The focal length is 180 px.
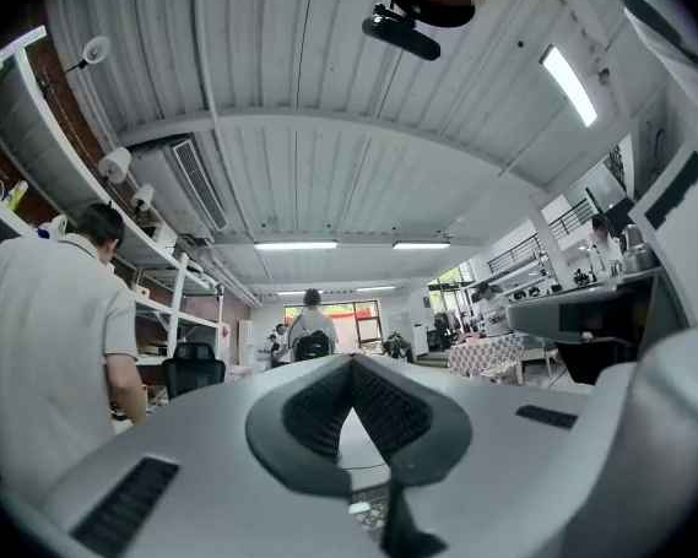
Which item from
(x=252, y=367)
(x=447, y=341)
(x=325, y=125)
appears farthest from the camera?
(x=447, y=341)

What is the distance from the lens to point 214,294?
7.206 feet

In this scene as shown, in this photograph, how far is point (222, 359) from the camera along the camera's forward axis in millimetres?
2265

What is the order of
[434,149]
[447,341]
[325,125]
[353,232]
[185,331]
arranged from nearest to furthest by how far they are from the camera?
[325,125], [434,149], [185,331], [353,232], [447,341]

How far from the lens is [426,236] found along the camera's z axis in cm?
356.0

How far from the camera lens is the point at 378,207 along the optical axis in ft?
8.64

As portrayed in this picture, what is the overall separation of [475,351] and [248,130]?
12.170 ft

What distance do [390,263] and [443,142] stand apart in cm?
320.8

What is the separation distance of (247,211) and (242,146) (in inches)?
41.18

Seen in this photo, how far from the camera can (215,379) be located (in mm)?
1235

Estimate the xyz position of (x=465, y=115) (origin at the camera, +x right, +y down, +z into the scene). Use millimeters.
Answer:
(1184, -1625, 1270)

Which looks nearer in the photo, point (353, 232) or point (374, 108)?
point (374, 108)

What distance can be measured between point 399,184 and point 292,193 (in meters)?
1.40

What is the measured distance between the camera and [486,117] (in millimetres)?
1238

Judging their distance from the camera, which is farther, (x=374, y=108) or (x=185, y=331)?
(x=185, y=331)

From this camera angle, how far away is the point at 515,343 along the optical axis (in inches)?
79.73

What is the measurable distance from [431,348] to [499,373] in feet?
16.92

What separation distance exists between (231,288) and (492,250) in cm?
1072.6

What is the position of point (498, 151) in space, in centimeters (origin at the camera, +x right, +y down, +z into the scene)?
(190.4, -158.2, 163.4)

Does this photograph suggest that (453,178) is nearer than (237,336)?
Yes

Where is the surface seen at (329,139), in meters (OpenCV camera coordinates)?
(-0.196, -1.374, 1.530)

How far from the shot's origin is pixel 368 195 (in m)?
2.37

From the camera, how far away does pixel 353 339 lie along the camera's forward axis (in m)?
6.26
